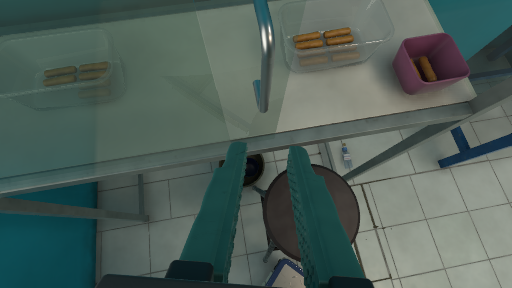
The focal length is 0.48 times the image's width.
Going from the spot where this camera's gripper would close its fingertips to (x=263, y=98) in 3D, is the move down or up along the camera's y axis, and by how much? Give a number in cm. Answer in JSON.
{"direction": "up", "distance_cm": 4.2}

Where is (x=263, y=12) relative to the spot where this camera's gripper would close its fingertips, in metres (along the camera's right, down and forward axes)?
(-0.003, -0.080, -0.030)

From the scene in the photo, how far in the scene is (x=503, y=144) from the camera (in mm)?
884

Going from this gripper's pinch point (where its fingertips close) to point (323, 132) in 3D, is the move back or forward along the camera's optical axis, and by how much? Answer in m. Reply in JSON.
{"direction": "forward", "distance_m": 0.233}

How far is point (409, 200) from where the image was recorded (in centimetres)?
113.7

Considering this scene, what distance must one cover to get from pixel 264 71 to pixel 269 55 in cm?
1.5

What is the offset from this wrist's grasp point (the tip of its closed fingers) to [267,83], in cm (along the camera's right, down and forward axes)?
(0.0, -4.8, 0.1)

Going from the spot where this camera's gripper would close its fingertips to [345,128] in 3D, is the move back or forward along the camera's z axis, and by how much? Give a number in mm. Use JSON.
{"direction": "forward", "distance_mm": 235}

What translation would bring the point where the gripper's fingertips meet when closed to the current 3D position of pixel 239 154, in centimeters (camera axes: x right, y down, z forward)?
(-1.7, -0.2, -2.1)

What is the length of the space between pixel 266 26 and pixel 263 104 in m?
0.070

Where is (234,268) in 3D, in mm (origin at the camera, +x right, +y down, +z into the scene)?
(-89, 514, 1042)

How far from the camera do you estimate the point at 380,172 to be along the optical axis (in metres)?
1.177

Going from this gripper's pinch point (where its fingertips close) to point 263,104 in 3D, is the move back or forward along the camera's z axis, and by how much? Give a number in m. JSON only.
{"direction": "forward", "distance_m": 0.030}

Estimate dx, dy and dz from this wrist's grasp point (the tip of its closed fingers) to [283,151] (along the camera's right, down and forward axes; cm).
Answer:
(12.4, 2.8, 103.7)

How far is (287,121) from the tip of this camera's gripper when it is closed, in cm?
24.5

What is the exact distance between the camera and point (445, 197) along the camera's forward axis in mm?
1143

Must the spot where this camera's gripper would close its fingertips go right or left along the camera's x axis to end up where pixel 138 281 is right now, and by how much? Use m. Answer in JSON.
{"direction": "left", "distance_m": 0.034}

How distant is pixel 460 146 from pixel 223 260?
1321mm

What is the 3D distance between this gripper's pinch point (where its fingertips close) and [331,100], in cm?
28.7

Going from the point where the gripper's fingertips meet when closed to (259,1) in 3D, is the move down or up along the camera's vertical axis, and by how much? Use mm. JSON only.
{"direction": "up", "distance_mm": 87}
